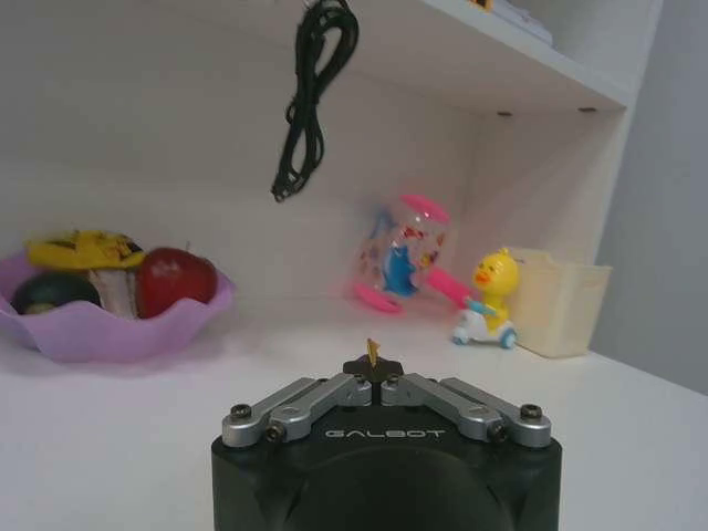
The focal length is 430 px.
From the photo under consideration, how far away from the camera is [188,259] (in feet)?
1.361

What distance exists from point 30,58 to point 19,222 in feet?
0.538

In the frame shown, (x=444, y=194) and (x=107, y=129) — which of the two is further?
(x=444, y=194)

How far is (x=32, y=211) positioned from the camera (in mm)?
452

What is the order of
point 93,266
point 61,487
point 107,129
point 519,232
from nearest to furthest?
point 61,487
point 93,266
point 107,129
point 519,232

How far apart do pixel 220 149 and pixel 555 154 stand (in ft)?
1.618

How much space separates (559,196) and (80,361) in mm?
646

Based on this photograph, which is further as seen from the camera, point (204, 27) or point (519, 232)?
point (519, 232)

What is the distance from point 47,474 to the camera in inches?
8.87

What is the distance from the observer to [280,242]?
62.3 cm

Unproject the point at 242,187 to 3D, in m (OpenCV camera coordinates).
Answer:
(-0.142, -0.109, 0.574)

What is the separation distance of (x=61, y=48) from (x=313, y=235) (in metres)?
0.365

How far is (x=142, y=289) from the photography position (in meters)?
0.401

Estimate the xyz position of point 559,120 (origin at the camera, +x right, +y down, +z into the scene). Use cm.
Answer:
(31.8, -22.8, 65.7)

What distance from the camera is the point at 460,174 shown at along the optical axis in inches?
31.20

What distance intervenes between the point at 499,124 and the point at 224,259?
0.515m

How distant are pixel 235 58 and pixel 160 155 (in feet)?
0.494

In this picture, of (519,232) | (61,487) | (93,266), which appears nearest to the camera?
(61,487)

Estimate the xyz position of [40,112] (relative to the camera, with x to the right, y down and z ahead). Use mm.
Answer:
(-317, -161, 439)

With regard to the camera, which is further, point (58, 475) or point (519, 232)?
point (519, 232)

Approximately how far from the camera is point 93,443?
0.254m

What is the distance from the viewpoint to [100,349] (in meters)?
0.341

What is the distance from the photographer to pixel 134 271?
417 millimetres
